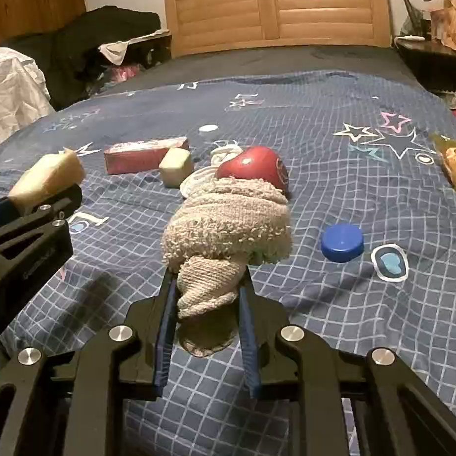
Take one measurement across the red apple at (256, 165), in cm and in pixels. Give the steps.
Physical size ≈ 6.5 cm
Edge pixels: (229, 159), (287, 172)
Size in pixels = √((287 − 229)² + (172 − 159)²) = 59 px
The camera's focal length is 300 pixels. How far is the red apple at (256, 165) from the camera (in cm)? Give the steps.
Distance from the camera = focal length × physical size ÷ size in pixels = 300 × 6.5 ÷ 59 = 33.1 cm
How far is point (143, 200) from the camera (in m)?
0.386
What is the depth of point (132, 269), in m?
0.266
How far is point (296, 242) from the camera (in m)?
0.270
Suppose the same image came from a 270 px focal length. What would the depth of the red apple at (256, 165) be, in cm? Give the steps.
Distance from the camera = focal length × physical size ÷ size in pixels = 270 × 6.5 ÷ 59 = 29.7 cm
